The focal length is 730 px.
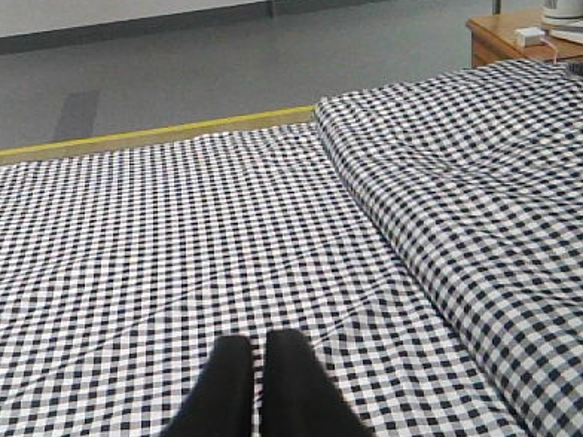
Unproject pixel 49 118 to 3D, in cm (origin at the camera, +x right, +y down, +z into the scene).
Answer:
(-111.1, -46.1, 334.4)

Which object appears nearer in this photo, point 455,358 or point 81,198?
point 455,358

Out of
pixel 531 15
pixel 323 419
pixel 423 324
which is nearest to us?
pixel 323 419

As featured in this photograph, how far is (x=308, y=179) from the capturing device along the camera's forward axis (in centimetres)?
126.4

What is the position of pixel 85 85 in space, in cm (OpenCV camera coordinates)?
(-106.3, -68.6, 375.6)

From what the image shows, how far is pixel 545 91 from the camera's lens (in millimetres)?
1265

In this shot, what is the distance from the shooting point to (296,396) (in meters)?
0.101

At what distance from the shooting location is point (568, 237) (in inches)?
34.17

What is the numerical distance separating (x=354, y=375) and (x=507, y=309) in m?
0.174

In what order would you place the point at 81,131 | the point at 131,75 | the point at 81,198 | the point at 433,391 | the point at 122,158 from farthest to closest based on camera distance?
the point at 131,75 → the point at 81,131 → the point at 122,158 → the point at 81,198 → the point at 433,391

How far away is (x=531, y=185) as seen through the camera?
1.010 metres

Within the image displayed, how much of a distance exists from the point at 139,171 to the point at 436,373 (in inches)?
30.29

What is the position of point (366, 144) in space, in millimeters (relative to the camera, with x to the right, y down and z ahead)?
(126, -124, 1249)

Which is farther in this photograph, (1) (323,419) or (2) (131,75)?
(2) (131,75)

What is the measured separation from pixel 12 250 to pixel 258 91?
2.318 m

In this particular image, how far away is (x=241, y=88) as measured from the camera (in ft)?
11.249

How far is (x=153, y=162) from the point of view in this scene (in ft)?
4.633

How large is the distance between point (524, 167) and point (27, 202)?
0.839 m

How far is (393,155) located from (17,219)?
2.109 feet

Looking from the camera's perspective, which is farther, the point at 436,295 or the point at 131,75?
the point at 131,75

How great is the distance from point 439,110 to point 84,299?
690 mm

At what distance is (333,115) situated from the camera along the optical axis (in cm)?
138.6

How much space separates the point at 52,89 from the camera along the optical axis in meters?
3.741
